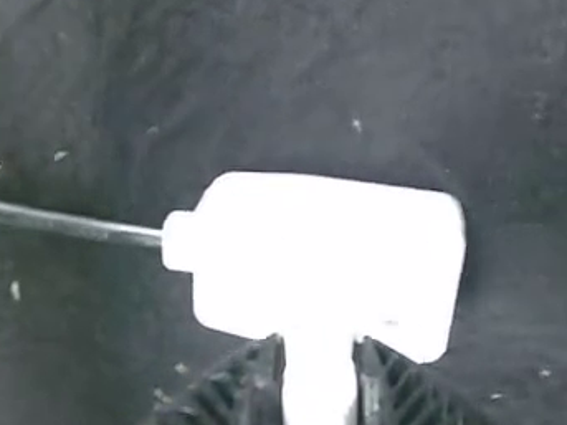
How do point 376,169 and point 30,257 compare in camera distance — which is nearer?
point 376,169

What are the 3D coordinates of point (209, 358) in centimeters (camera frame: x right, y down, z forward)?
(-1.7, 3.3, 16.9)

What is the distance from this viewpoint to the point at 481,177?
14.2 centimetres

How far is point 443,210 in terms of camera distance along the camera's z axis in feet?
0.446

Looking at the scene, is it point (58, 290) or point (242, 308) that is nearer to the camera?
point (242, 308)

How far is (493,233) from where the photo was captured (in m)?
0.146

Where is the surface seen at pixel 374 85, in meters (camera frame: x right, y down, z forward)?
(0.017, -0.023, 0.138)

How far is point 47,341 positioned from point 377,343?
0.083 metres

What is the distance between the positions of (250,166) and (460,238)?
0.142 ft

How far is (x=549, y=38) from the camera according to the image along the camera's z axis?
0.130 metres

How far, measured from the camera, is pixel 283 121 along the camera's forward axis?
0.144 metres

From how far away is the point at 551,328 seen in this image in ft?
0.500

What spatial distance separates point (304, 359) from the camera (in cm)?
12.6

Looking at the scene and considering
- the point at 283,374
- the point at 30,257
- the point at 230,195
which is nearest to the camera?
the point at 283,374

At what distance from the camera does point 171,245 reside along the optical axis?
0.149m

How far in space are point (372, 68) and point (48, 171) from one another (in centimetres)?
6.8

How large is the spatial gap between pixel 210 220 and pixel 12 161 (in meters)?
0.043
